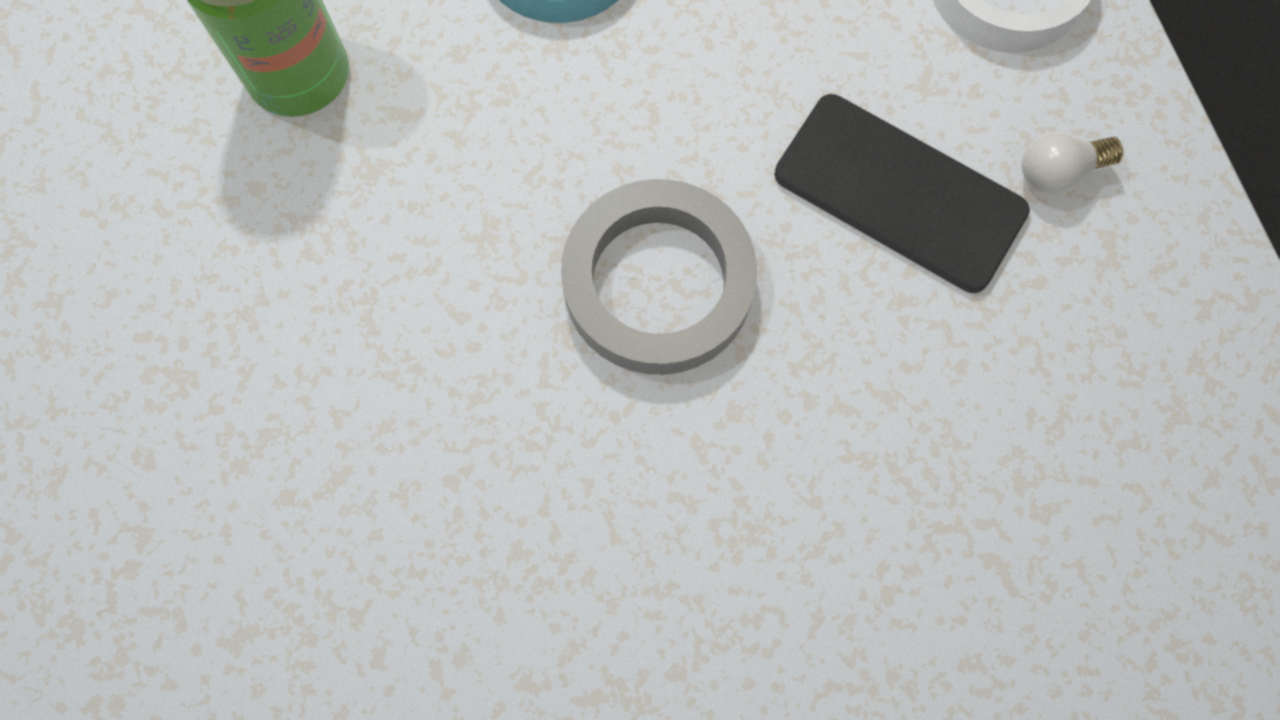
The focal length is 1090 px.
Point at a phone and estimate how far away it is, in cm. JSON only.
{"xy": [902, 193], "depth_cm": 64.4}
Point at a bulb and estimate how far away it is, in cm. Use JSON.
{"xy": [1066, 161], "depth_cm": 62.1}
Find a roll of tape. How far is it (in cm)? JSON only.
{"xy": [671, 210], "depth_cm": 62.8}
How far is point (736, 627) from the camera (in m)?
0.584
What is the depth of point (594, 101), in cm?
66.9
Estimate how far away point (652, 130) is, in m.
0.664
